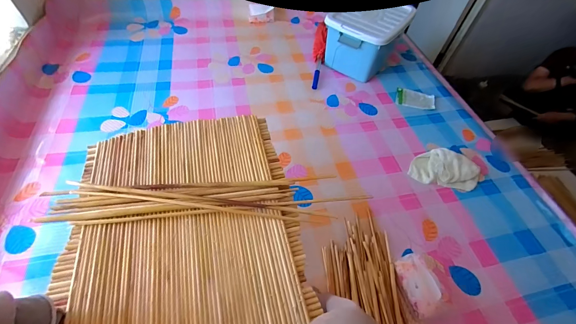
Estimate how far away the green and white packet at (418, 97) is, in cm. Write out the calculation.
Edge pixels: (396, 95), (435, 103)
Actual size ≈ 18.1 cm
Size in pixels = √((435 − 396)² + (103 − 95)²) = 40 px
Focal length ≈ 270 px
Depth = focal length × actual size ÷ size in pixels = 270 × 18.1 ÷ 40 = 122.2 cm
